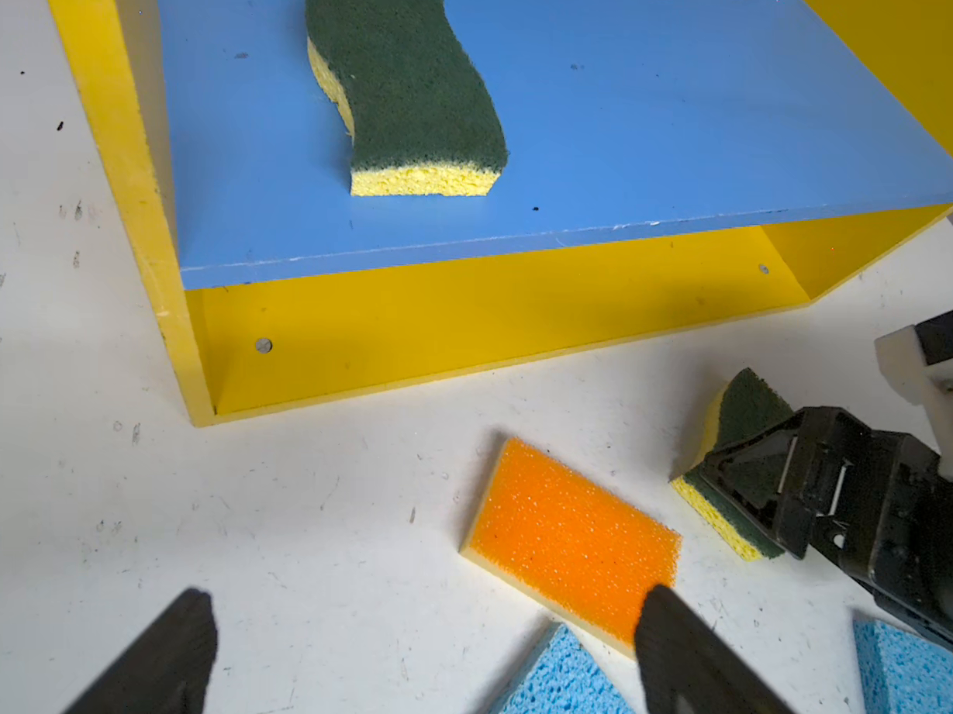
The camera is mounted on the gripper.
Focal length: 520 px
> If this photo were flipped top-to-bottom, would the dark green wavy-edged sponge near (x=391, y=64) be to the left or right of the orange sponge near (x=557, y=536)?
left
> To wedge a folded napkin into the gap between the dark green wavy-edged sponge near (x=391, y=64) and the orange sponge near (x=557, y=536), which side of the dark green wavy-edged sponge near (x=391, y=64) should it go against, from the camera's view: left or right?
right
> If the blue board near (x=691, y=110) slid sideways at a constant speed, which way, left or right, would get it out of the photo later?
left
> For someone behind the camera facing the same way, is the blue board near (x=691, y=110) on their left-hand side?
no
